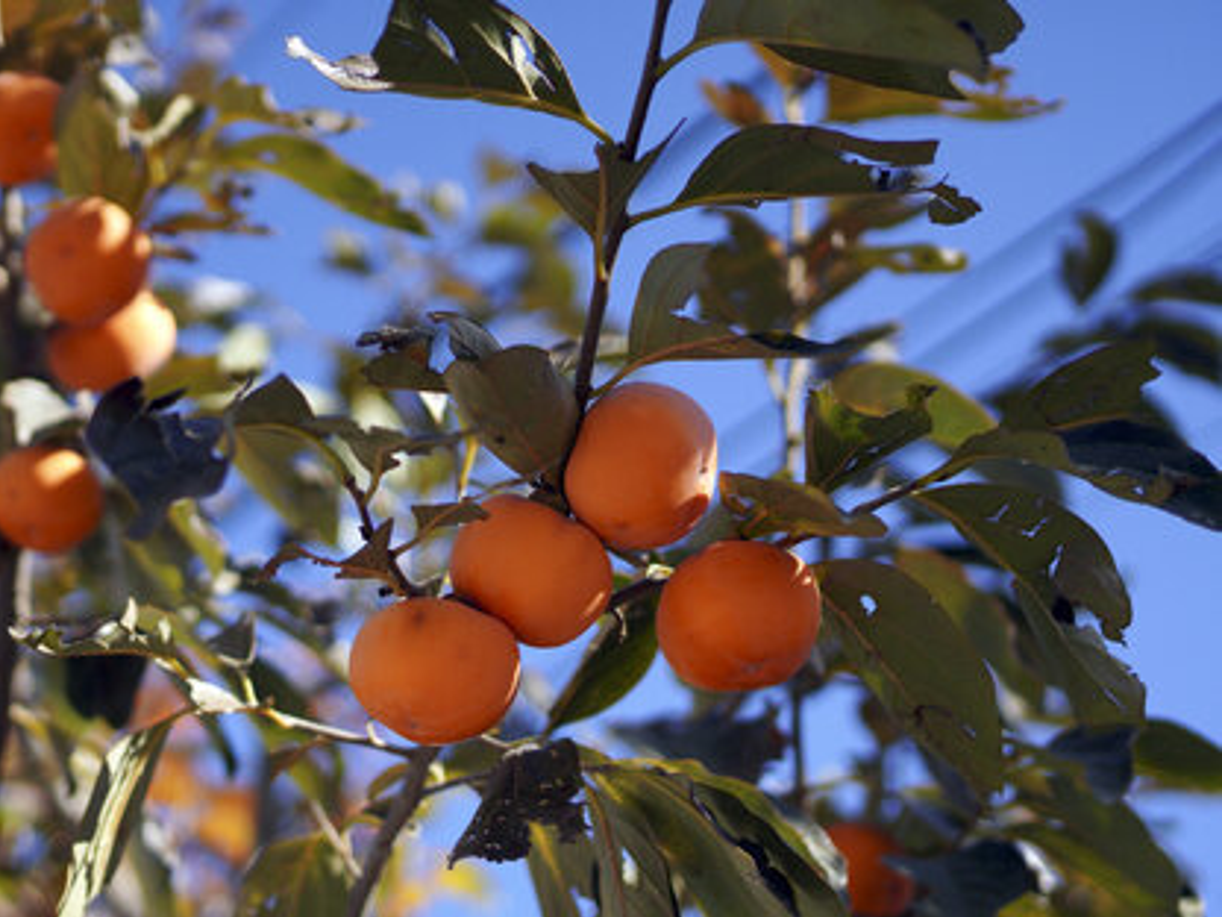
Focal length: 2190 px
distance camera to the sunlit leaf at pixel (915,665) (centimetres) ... 94.6
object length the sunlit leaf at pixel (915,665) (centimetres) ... 11.9
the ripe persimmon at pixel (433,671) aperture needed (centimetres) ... 6.6
